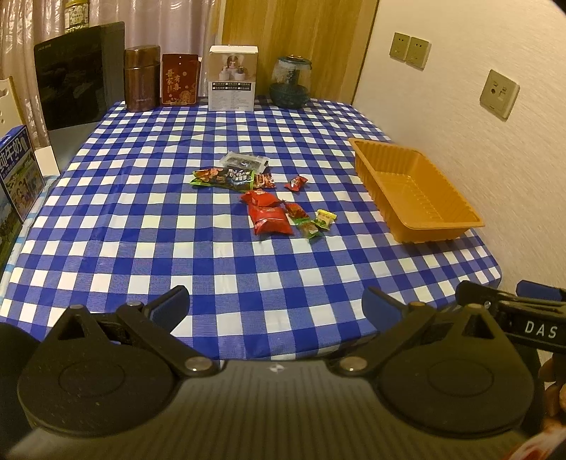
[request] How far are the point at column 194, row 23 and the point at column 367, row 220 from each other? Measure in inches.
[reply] 60.0
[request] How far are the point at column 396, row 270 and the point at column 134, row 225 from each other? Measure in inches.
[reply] 15.7
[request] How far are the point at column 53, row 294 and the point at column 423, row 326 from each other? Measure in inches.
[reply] 15.1
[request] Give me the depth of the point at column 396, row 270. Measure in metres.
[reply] 0.363
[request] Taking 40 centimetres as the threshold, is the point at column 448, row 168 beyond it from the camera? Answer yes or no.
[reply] yes
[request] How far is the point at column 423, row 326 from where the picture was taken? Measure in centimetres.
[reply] 7.4
